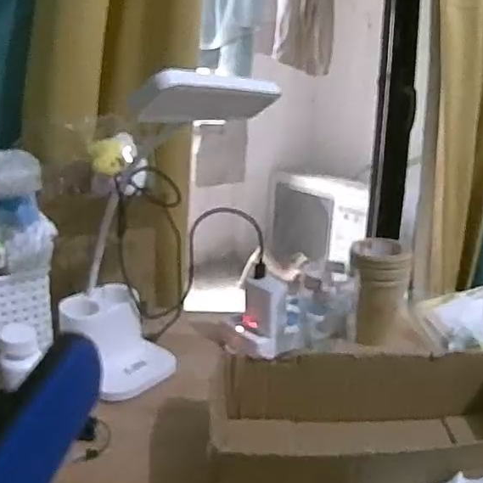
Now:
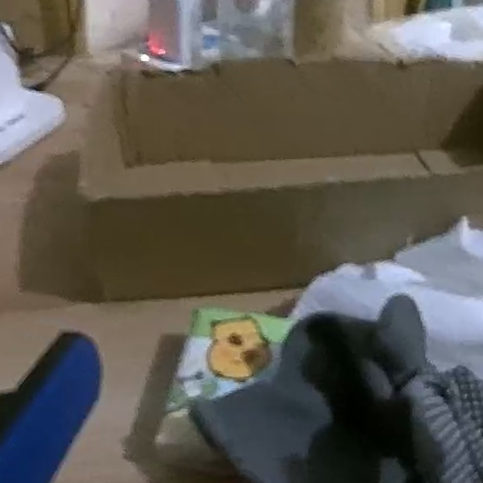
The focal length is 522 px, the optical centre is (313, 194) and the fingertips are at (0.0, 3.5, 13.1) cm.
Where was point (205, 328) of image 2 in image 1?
out of view
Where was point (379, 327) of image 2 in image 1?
out of view
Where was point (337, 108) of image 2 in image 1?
[384, 388]
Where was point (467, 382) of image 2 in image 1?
out of view
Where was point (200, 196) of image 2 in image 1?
[288, 457]
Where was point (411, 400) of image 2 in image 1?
out of view
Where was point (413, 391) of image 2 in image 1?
out of view
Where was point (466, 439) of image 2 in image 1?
out of view
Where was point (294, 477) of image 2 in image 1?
out of view
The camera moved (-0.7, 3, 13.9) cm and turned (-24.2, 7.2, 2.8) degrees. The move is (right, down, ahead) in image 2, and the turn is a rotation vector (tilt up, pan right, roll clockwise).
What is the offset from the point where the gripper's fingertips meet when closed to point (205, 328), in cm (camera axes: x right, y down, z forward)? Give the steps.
Same point in image 1: out of view, so can't triangulate
Depth ≈ 19.7 cm
Right of the camera ≈ -4.2 cm
Down from the camera ≈ 5.3 cm
From the fingertips = (right, down, depth) − fingertips = (-4.2, 5.3, 19.7) − (0.0, 3.5, 13.1) = (-4.2, 1.8, 6.6) cm
Between the fingers? no
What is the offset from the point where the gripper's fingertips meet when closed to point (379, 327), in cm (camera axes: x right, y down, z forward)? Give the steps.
Same point in image 1: out of view, so can't triangulate
Depth ≈ 16.0 cm
Right of the camera = (x − centre x) × depth ÷ focal length = (379 − 313) × 16.0 ÷ 522 = 2.0 cm
Down from the camera = (y − centre y) × depth ÷ focal length = (327 − 194) × 16.0 ÷ 522 = 4.1 cm
From the fingertips = (right, down, depth) − fingertips = (2.0, 4.1, 16.0) − (0.0, 3.5, 13.1) = (2.0, 0.6, 2.9) cm
Between the fingers? no
